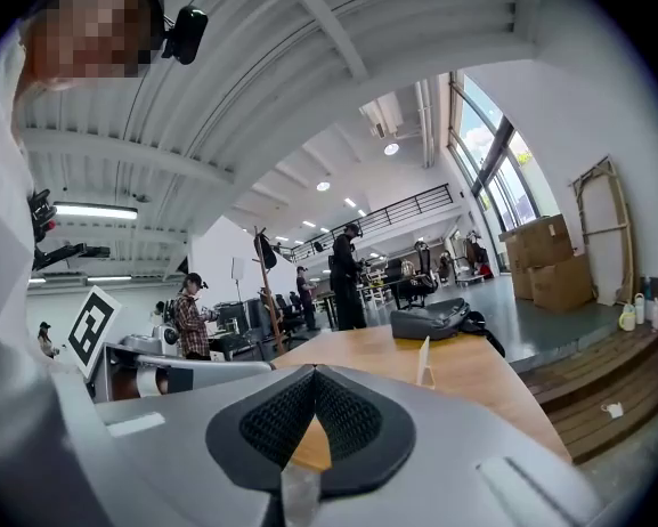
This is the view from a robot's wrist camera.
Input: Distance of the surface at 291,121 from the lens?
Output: 1.49 m
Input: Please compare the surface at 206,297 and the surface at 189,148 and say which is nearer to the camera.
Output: the surface at 189,148
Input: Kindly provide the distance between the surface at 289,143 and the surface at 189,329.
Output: 2.22 m
